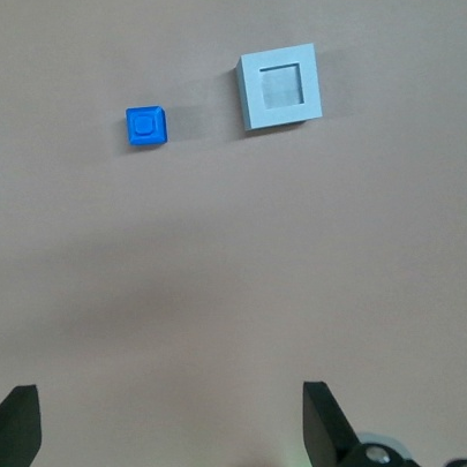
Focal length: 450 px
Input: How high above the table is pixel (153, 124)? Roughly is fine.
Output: 75 mm.
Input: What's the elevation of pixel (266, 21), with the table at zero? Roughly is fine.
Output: 0 mm.
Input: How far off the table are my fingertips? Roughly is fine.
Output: 498 mm.
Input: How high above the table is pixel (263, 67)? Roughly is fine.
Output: 70 mm.
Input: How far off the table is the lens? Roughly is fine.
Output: 644 mm.
